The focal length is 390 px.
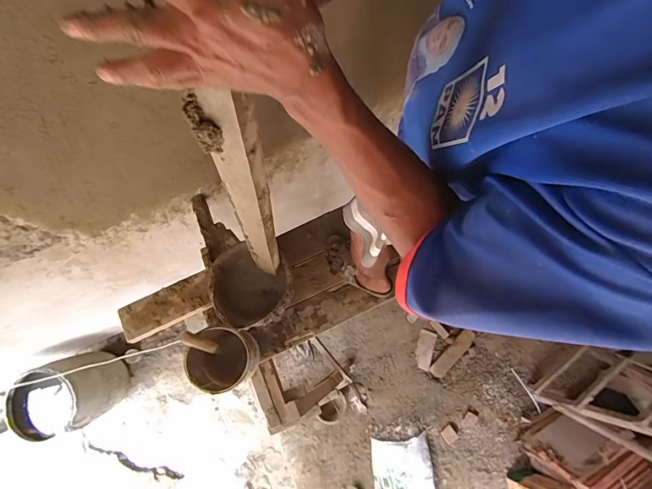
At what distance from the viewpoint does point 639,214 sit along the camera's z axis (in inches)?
6.35

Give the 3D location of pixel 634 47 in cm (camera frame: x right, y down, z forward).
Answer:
(12.8, -8.2, 16.2)

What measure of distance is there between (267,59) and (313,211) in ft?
7.052

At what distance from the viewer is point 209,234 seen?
1.384m

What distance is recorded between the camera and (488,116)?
0.844ft

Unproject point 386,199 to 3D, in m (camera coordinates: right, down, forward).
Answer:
(0.051, -0.038, 0.328)

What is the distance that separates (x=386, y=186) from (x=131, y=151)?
0.928m

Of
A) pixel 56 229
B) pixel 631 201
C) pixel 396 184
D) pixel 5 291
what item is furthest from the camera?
pixel 5 291

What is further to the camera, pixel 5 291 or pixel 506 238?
pixel 5 291

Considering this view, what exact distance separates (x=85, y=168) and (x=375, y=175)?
945 mm

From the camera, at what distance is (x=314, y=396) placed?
150.4 cm

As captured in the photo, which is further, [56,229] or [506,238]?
[56,229]

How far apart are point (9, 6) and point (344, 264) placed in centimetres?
97.5

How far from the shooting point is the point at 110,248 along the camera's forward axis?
1.486 m

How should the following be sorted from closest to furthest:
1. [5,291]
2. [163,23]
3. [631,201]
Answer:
[631,201] → [163,23] → [5,291]

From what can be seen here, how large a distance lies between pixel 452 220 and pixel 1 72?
78.3 cm

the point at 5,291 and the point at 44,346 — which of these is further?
the point at 44,346

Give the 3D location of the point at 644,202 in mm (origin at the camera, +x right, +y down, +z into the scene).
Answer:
(129, -17, 159)

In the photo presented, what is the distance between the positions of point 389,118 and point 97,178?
3.624 ft

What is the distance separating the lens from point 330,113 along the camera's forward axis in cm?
28.6

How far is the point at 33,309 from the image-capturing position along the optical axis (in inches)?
67.97

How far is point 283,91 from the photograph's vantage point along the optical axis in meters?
0.283

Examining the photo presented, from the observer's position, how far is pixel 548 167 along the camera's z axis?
205 mm
